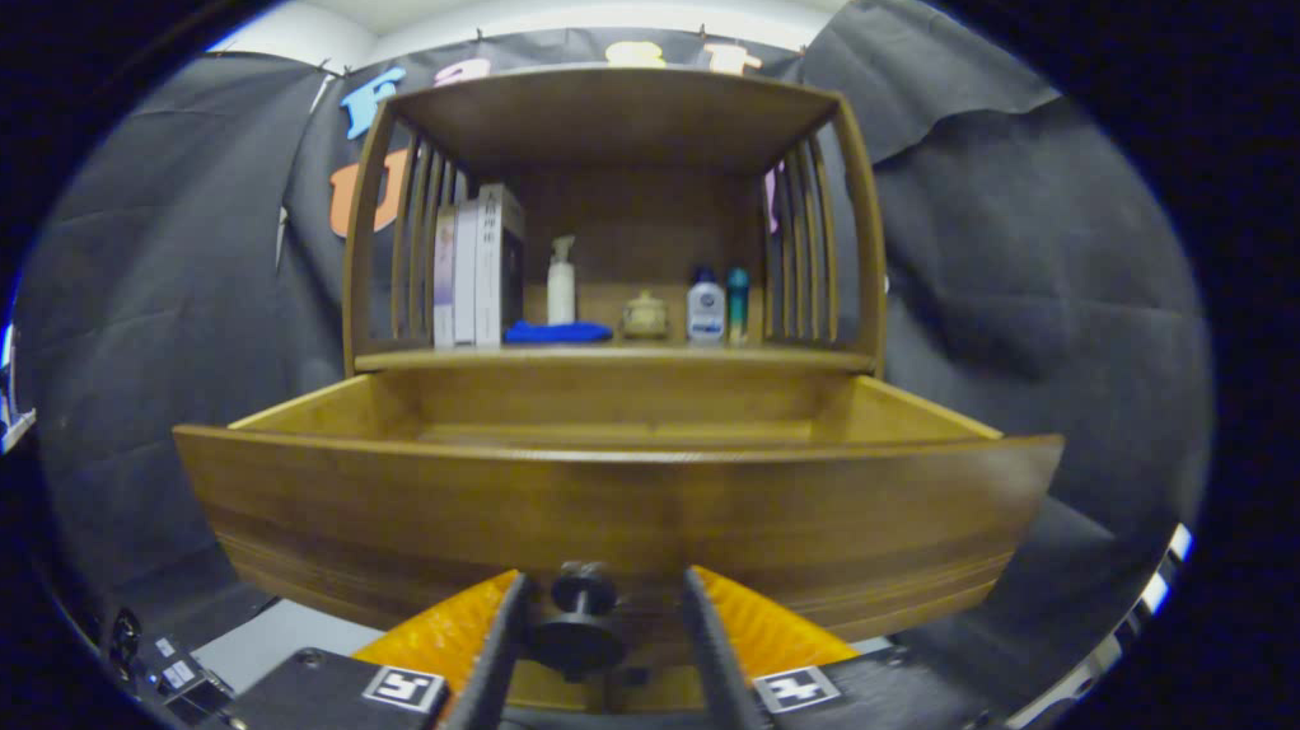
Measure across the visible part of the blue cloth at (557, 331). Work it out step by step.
Physical size ≈ 14.6 cm
Opposite edges: (508, 331), (611, 331)
Size in pixels = 611 - 508 = 103 px
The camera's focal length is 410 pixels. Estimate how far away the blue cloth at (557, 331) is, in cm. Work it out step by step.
Depth = focal length * physical size / size in pixels = 410 * 14.6 / 103 = 58.1 cm
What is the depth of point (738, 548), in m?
0.14
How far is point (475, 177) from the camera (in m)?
0.60
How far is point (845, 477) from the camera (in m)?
0.13
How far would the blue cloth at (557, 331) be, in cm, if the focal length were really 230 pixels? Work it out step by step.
Depth = focal length * physical size / size in pixels = 230 * 14.6 / 103 = 32.6 cm
